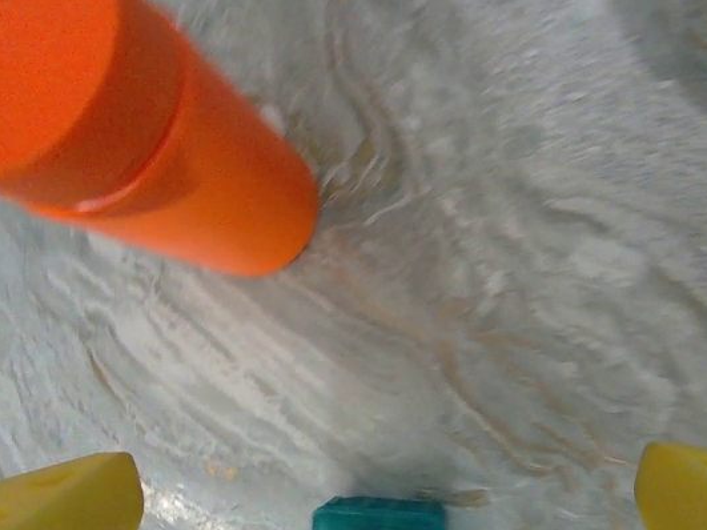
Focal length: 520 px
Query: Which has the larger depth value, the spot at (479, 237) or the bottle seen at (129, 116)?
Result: The spot at (479, 237) is further.
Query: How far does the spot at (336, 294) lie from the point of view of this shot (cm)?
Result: Looks like 18.6cm.
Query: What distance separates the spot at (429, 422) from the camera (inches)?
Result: The depth is 6.7in.
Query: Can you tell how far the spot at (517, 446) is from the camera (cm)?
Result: Close to 16.3cm.
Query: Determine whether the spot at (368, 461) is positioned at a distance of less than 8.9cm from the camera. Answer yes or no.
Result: No
